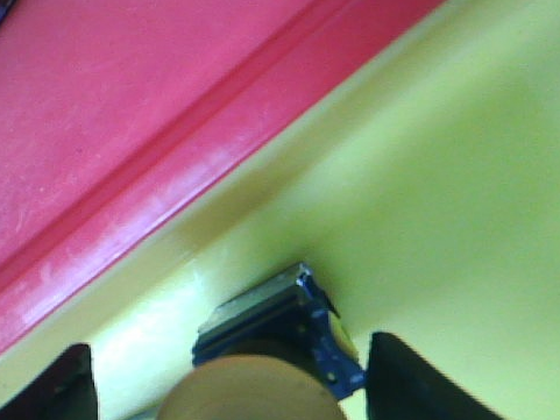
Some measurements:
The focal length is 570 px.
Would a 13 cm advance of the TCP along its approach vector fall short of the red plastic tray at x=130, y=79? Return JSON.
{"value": false}

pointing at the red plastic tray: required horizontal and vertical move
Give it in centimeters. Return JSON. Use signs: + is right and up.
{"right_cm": -3.0, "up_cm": 5.3}

